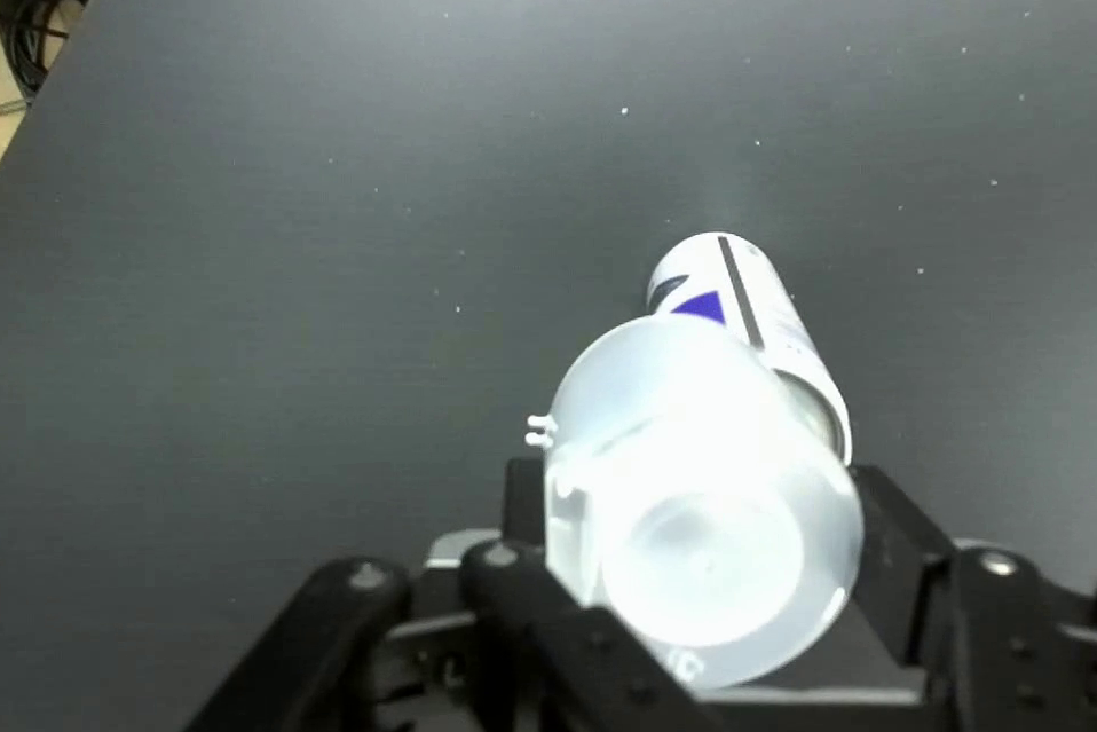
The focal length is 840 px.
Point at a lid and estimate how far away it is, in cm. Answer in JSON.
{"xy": [710, 504], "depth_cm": 14.7}
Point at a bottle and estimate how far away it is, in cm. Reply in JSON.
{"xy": [749, 299], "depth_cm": 28.4}
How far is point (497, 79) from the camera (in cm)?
36.9
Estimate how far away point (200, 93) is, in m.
0.387
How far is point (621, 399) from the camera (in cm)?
16.7
